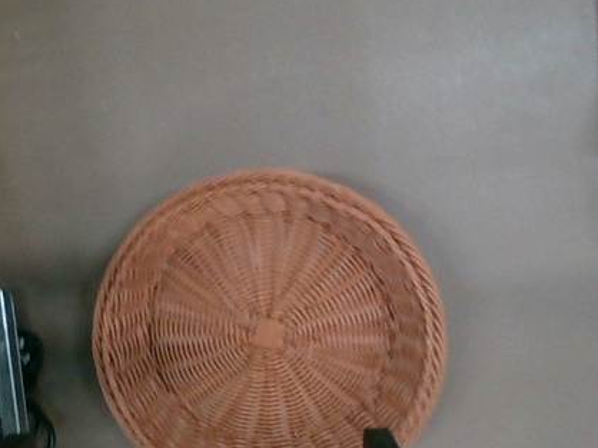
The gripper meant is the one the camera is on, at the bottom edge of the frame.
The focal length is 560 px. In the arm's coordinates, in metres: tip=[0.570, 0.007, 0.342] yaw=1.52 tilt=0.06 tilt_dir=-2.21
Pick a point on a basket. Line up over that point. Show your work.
Basket: at (269, 332)
Where the gripper would land: (280, 262)
Error right in the picture ~ -0.011 m
Error up in the picture ~ -0.065 m
Picture right, in the arm's axes = (cos(yaw), sin(yaw)) = (cos(1.52), sin(1.52)) = (0.051, 0.999)
Picture up, in the arm's axes = (-sin(yaw), cos(yaw)) = (-0.999, 0.051)
Move = error right * picture right + error up * picture up = -0.011 * (0.051, 0.999) + (-0.065) * (-0.999, 0.051) = (0.064, -0.014) m
Goal = tip + move = (0.570, 0.007) + (0.064, -0.014) = (0.634, -0.007) m
Length of the move = sqrt(0.064**2 + (-0.014)**2) = 0.066 m
Already lined up (within 0.02 m)? 0.066 >= 0.02, so no
